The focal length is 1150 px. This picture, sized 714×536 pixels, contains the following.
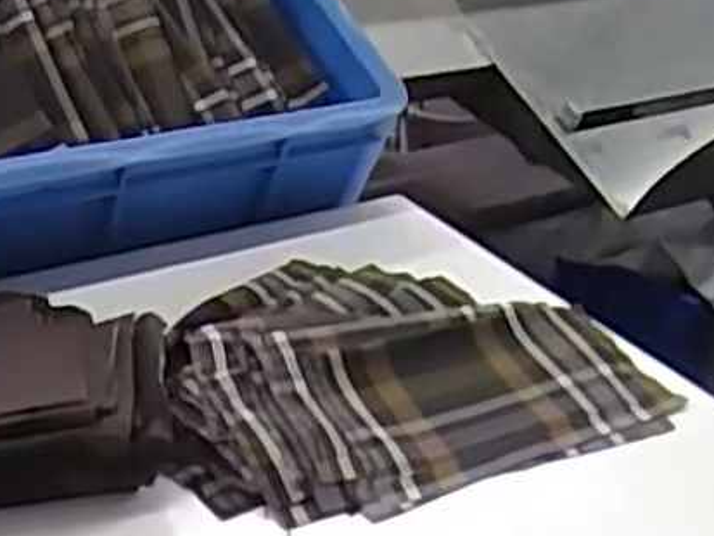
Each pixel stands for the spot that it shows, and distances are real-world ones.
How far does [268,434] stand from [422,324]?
11.5cm

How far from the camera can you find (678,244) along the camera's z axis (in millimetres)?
1451

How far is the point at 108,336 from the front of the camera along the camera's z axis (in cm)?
57.8

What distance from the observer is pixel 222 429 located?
20.52 inches

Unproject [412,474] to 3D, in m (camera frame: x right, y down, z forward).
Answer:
(0.025, 0.095, 0.527)

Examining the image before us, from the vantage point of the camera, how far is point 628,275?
1.431 m

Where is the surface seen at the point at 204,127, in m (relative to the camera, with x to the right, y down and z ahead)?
(-0.093, -0.086, 0.700)

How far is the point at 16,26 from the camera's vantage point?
719 millimetres

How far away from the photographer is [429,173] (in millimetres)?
2126

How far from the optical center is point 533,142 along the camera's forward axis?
116.0 centimetres

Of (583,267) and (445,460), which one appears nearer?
(445,460)

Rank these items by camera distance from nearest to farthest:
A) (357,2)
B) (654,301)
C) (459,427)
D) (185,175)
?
(459,427) → (185,175) → (357,2) → (654,301)

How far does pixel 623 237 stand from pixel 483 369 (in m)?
0.964

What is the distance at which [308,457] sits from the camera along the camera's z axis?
0.517 m

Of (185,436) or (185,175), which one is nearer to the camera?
(185,436)

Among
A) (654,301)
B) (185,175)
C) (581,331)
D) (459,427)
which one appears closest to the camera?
(459,427)

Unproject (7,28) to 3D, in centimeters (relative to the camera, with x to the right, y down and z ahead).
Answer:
(-22.6, -15.5, 73.9)

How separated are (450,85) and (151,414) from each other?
0.690 metres

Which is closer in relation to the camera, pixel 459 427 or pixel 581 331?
pixel 459 427

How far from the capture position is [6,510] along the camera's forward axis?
0.494 meters

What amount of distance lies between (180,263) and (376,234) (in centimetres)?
13.2

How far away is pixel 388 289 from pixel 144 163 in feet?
0.552

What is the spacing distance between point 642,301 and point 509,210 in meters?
0.621
